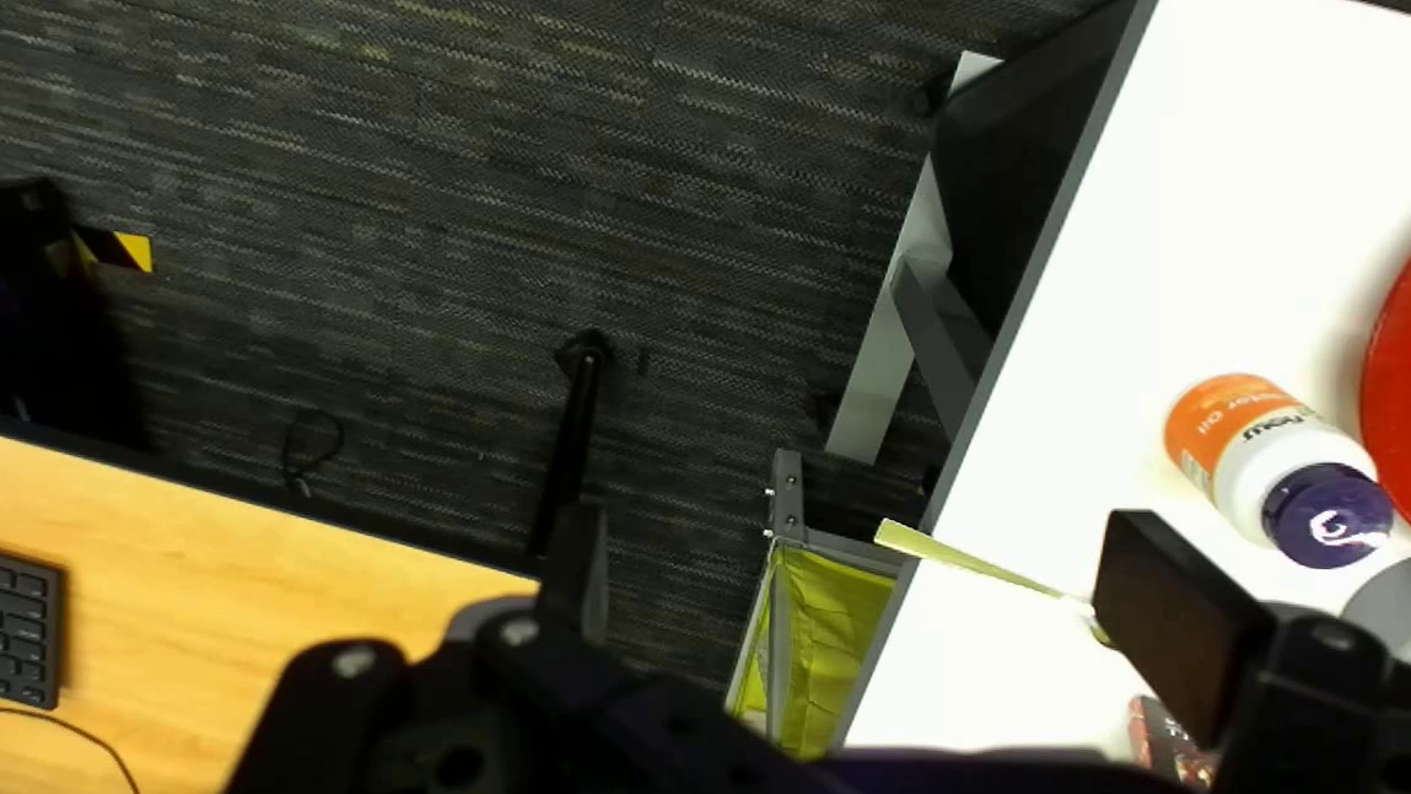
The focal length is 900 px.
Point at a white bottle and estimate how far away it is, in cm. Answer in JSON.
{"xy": [1265, 461], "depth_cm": 42.2}
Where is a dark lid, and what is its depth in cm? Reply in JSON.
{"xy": [1328, 515], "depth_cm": 40.9}
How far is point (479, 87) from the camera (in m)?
1.20
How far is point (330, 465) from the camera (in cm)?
145.9
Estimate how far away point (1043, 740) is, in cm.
59.0
